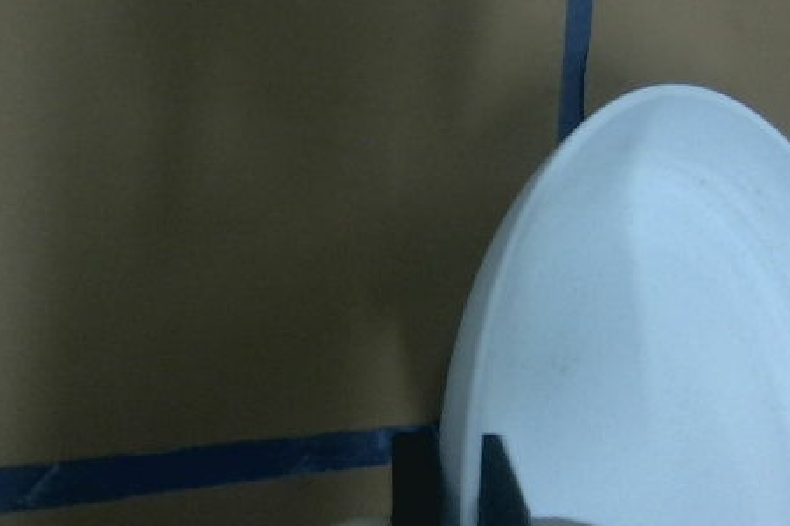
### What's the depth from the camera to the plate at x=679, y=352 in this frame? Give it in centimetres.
About 23.3 cm.

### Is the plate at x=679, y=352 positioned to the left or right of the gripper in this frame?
Right.

